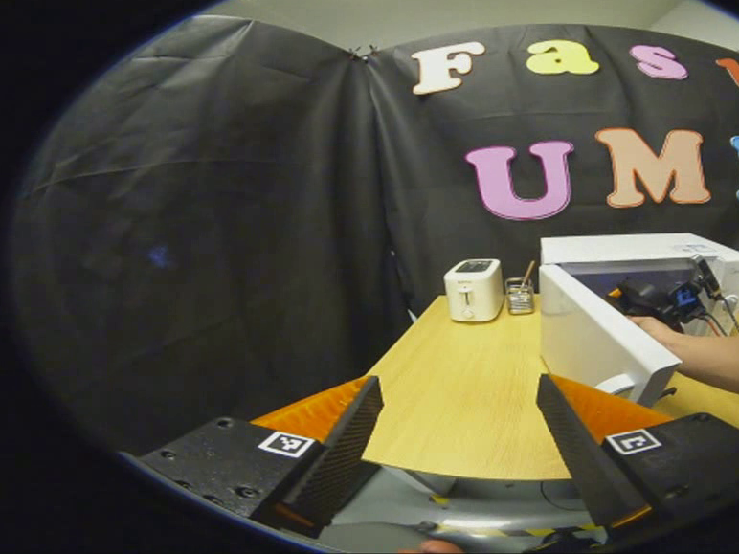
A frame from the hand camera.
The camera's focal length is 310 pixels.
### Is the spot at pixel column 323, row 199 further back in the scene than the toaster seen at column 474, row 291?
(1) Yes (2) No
(1) Yes

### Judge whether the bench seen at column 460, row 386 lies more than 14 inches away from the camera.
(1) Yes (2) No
(1) Yes

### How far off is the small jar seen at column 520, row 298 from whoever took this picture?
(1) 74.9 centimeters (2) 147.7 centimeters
(1) 74.9 centimeters

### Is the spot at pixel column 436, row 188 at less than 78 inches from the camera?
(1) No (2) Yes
(2) Yes

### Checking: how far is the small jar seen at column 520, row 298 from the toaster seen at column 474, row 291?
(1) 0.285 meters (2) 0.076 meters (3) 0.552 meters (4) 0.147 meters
(4) 0.147 meters

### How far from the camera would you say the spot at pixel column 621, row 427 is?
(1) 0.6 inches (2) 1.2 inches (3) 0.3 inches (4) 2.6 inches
(4) 2.6 inches

